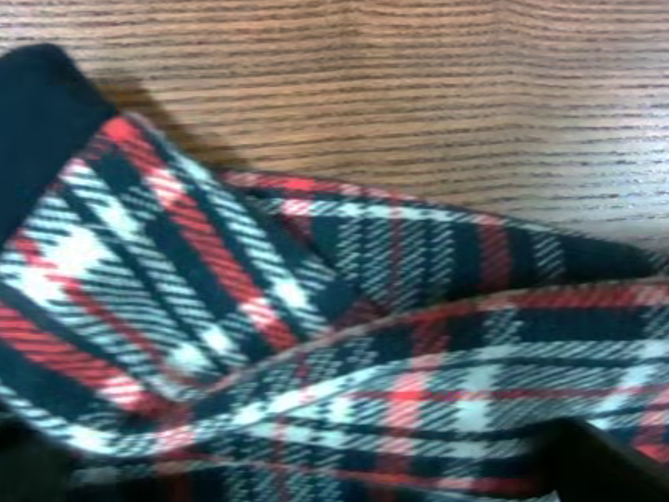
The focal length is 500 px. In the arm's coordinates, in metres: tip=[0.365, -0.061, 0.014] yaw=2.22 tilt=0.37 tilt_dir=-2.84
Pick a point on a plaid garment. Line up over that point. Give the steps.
Plaid garment: pixel (295, 347)
Where the gripper would land: (307, 431)
Error right in the image ≈ -0.003 m
Error up in the image ≈ 0.017 m
Image right, in the arm's axes = (cos(yaw), sin(yaw)) = (cos(2.22), sin(2.22)) = (-0.605, 0.797)
Image up, in the arm's axes = (-sin(yaw), cos(yaw)) = (-0.797, -0.605)
Move = error right × image right + error up × image up = -0.003 × (-0.605, 0.797) + 0.017 × (-0.797, -0.605) = (-0.012, -0.013) m
Goal = tip + move = (0.365, -0.061) + (-0.012, -0.013) = (0.353, -0.074) m
Length of the move = √((-0.012)² + (-0.013)²) = 0.018 m
Lined up already (within 0.02 m)? 0.018 < 0.02, so yes
